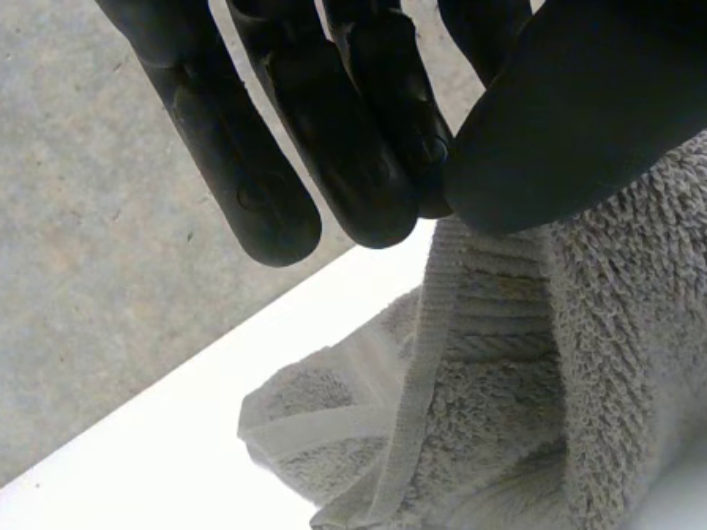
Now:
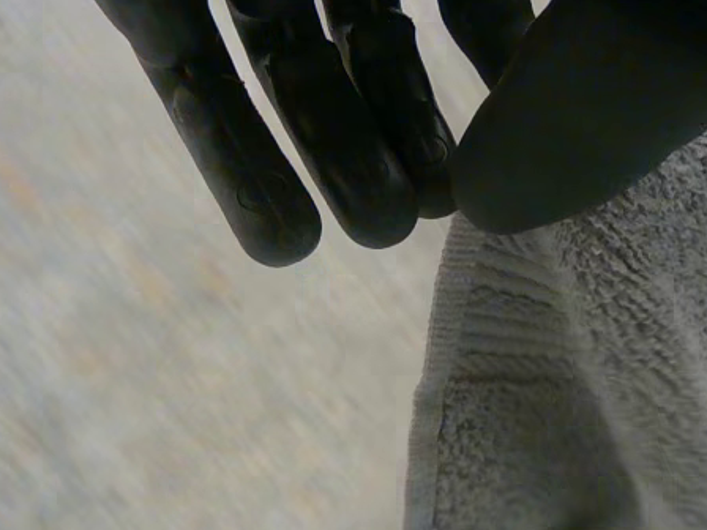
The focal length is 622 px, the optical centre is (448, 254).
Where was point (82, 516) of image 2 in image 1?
out of view
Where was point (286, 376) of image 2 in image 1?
[21, 87]
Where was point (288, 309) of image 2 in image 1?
[21, 0]
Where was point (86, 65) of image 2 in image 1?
out of view
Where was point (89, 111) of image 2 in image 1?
out of view
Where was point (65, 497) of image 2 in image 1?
out of view
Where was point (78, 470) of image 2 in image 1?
out of view
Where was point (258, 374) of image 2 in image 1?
out of view
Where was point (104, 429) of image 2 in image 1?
out of view
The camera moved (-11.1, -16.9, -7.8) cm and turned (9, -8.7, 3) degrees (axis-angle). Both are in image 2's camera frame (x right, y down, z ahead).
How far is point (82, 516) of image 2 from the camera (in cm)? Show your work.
Match in image 1: out of view, so can't triangulate
Depth ≈ 60.8 cm
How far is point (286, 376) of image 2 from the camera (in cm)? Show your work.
Match in image 1: (21, 87)
Lens distortion: small
Corrected for the turn = (21, 87) rotated by (-9, 8.7, -3) degrees = (151, 216)
Shift in y = 216 − 376 = -160 px
Pixels from centre = 216 − 254 = -38 px
Depth = (focal length × move down − pixels from centre × move ahead) / shift = (622 × (-16.9) − (-38) × (-7.8)) / (-160) = (-10511.8 − 296.4) / (-160) = -10808.2 / (-160) = 67.6 cm
